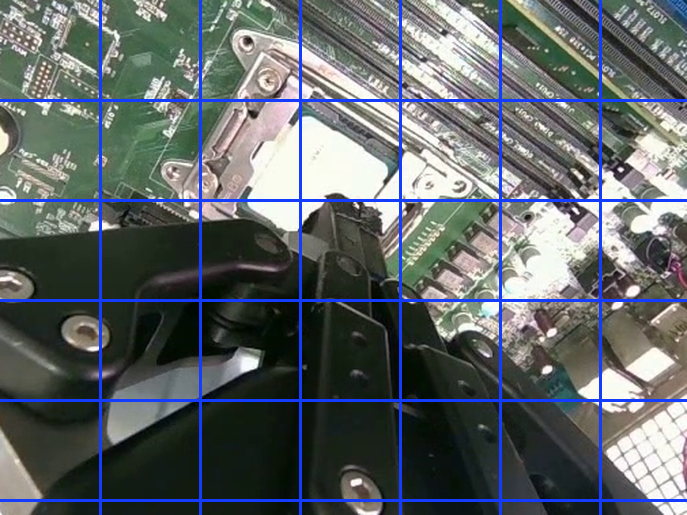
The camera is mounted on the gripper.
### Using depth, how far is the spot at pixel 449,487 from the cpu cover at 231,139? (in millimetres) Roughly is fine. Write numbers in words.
one hundred forty-six millimetres

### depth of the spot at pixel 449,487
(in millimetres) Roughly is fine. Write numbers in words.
seventy-eight millimetres

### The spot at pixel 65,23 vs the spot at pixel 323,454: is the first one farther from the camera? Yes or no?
yes

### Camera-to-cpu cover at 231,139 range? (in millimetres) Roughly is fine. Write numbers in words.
one hundred ninety-one millimetres

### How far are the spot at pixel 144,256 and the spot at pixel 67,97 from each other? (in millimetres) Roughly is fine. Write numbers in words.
one hundred thirty-three millimetres

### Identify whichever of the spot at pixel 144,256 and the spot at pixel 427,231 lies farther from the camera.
the spot at pixel 427,231

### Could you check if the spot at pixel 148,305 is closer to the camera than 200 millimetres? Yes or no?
yes

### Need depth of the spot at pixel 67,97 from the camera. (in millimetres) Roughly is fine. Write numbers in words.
one hundred eighty-six millimetres

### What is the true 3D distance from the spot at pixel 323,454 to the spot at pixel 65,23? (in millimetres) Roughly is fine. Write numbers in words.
one hundred seventy-four millimetres

